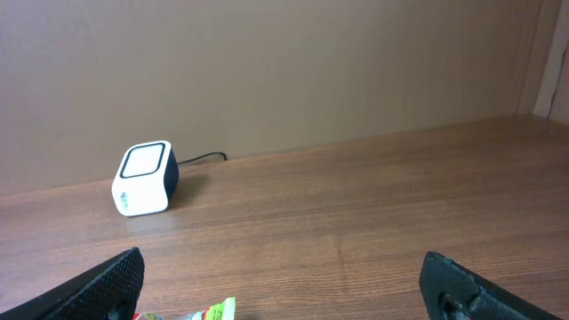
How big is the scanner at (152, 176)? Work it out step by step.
True span ≈ 10.9 cm
Edges: (112, 183), (177, 173)
Span in the image = √((177 - 112)² + (183 - 173)²) = 66 px
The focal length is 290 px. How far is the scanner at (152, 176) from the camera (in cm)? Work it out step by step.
Distance from the camera = focal length · true span / span in the image = 290 · 10.9 / 66 = 47.9 cm
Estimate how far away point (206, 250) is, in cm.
38.1
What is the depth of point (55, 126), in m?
0.595
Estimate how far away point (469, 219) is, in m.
0.352
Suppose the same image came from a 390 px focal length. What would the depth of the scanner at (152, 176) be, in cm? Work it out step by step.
Distance from the camera = focal length · true span / span in the image = 390 · 10.9 / 66 = 64.4 cm
